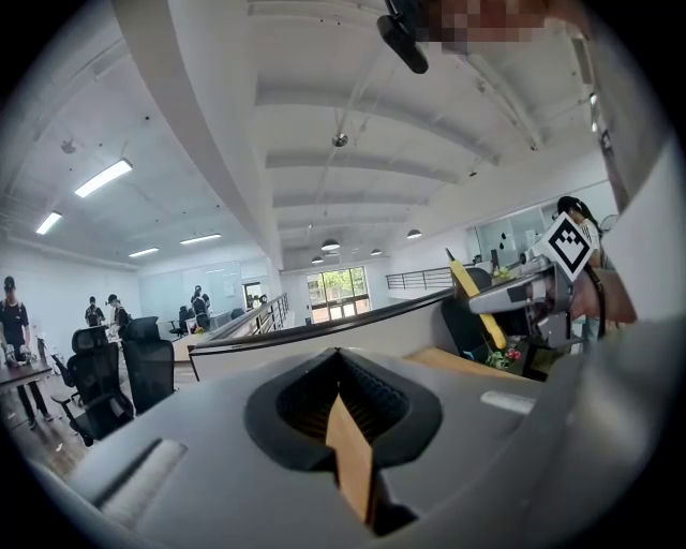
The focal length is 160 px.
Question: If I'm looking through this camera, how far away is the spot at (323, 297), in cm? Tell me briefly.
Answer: 636 cm from the camera.

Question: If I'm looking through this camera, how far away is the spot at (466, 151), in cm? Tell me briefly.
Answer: 297 cm from the camera.

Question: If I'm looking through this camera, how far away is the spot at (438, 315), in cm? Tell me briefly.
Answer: 94 cm from the camera.

